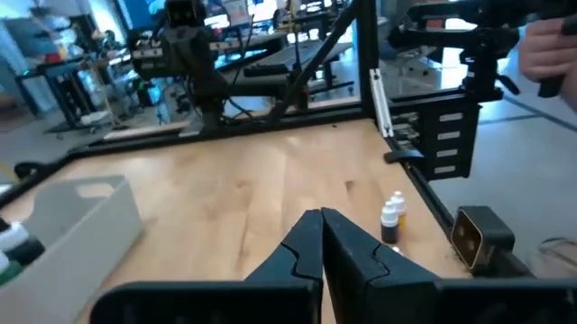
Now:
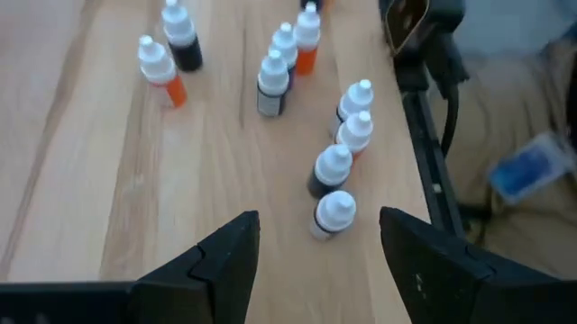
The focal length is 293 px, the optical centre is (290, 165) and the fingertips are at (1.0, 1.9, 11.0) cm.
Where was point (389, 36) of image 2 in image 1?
[460, 255]
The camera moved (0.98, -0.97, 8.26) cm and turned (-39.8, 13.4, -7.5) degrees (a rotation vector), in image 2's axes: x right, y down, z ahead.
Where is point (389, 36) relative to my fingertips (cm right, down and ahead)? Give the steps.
In image 1: (460, 255)
Lens distortion: small, but the point shifts too little to triangulate reliably
Depth by eye: about 21.3 cm
Right of the camera = (x - centre x) * depth / focal length = (389 - 290) * 21.3 / 293 = 7.2 cm
Down from the camera = (y - centre y) * depth / focal length = (36 - 165) * 21.3 / 293 = -9.4 cm
Offset = (right, down, depth) - fingertips = (7.2, -9.4, 21.3) - (1.0, 1.9, 11.0) = (6.2, -11.3, 10.3) cm
If I closed now, would that point be between the fingertips? no
